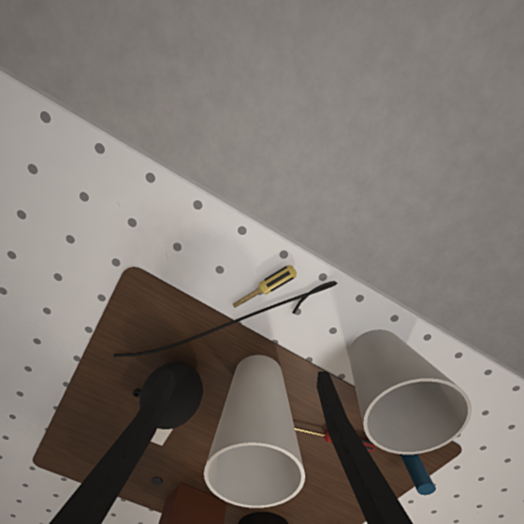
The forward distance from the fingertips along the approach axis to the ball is 6.9 centimeters.
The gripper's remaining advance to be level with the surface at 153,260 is 12.6 centimeters.
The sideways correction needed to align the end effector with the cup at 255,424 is 0.5 centimeters to the right.
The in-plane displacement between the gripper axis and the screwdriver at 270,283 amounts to 1.9 centimeters to the right and 1.4 centimeters up.
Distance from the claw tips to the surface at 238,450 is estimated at 15.3 centimeters.
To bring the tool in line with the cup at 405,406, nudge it right.
